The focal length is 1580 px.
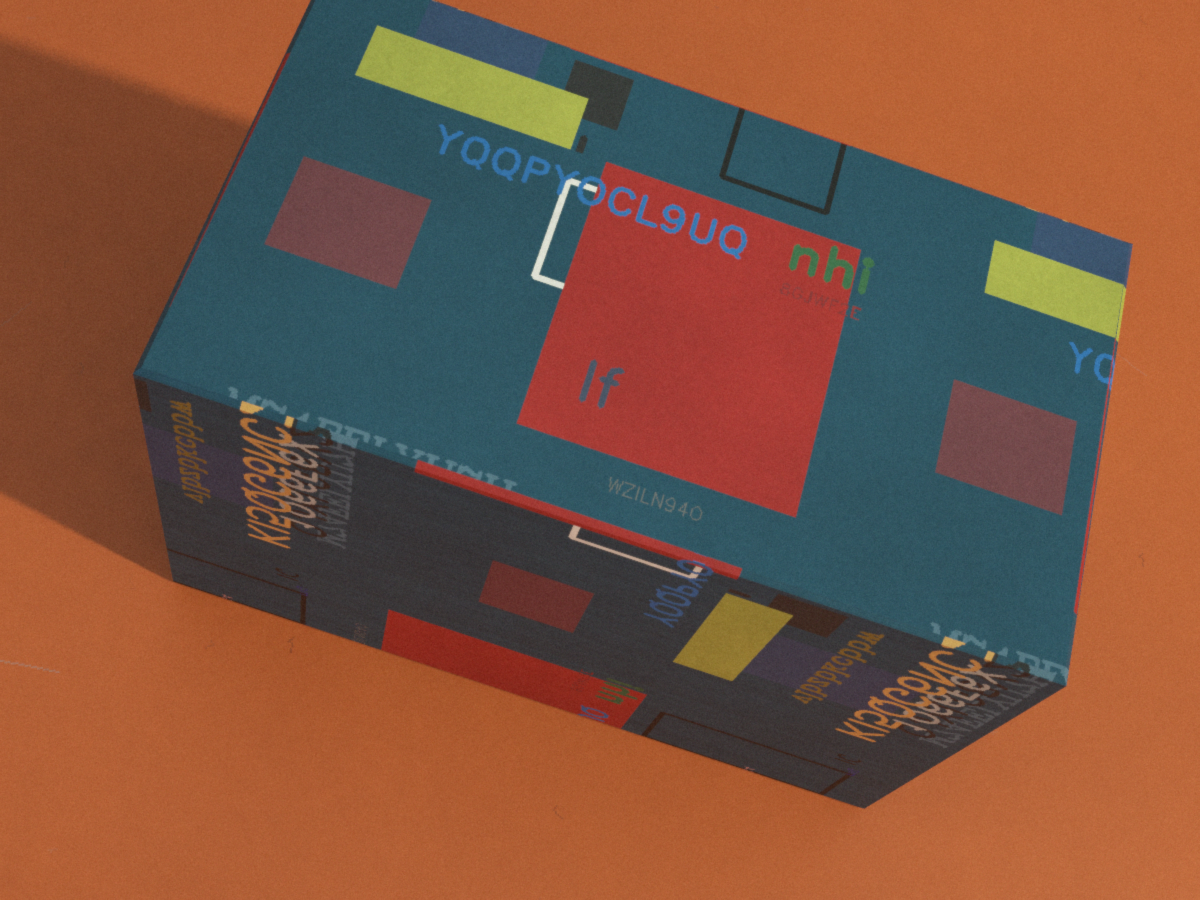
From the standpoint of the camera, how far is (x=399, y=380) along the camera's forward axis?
0.628ft

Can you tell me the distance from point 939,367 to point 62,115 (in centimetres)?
17.0

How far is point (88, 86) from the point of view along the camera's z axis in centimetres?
28.9

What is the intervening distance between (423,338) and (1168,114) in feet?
0.678

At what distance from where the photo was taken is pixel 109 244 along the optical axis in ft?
0.908

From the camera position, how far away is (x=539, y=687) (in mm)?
250

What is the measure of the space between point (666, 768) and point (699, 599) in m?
0.066

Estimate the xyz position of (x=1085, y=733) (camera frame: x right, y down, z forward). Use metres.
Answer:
(0.084, 0.049, 0.272)

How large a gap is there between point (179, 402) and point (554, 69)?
6.8 cm

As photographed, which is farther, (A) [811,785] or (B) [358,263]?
(A) [811,785]

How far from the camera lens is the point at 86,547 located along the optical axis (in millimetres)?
254

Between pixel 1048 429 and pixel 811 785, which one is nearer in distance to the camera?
pixel 1048 429

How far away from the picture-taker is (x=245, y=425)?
19.1 centimetres

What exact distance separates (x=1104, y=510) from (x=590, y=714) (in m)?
0.106

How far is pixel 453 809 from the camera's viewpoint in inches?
9.75

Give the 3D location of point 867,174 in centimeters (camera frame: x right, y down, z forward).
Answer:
(3.7, -3.8, 21.7)

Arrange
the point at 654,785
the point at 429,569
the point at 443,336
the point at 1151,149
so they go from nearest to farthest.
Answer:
1. the point at 443,336
2. the point at 429,569
3. the point at 654,785
4. the point at 1151,149

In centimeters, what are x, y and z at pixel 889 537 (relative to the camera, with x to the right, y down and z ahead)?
(3.6, 1.1, 19.5)

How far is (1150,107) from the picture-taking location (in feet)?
1.094

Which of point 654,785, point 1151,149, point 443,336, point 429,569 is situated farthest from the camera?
point 1151,149

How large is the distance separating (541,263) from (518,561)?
3.9cm

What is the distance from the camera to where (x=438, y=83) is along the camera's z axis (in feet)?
0.690
